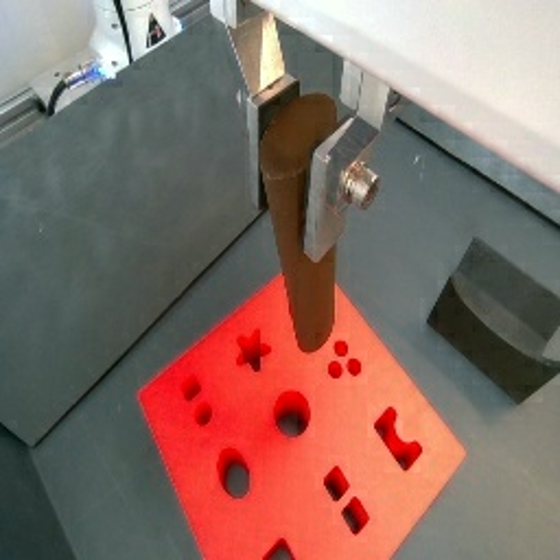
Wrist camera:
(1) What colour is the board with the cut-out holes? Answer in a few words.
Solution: Bright red
(2) Give me the direct distance from point 344,165 to the red block at 228,429. Tell me briefly.
Solution: It comes to 26.8 cm.
(3) Distance, point 429,97 to point 22,453? Tell me briefly.
Solution: roughly 45.3 cm
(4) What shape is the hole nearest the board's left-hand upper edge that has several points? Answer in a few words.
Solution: A star shape
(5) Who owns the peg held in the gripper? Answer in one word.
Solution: Unknown
